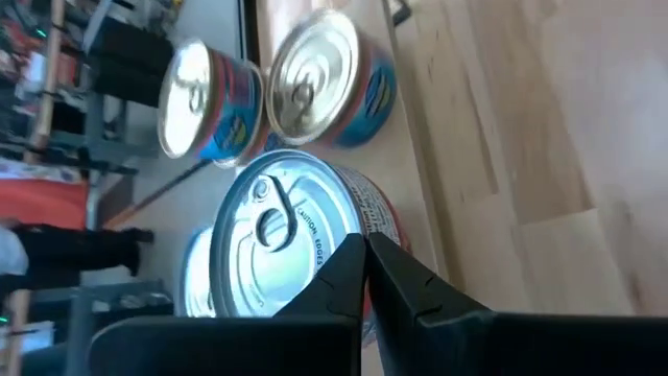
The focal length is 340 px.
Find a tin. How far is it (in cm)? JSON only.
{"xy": [193, 297], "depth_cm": 24.1}
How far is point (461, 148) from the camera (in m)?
0.23
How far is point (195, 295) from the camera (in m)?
0.24
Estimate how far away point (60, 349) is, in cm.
222.1
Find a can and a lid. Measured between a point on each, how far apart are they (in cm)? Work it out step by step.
Can: pixel (330, 94), depth ≈ 19.8 cm
Lid: pixel (288, 217), depth ≈ 12.8 cm
Gap across the image ≈ 6.8 cm
Depth gap = 19.8 − 12.8 = 7.0 cm
Total distance = √(gap across the image² + depth gap²) = √(6.8² + 7.0²) = 9.8 cm
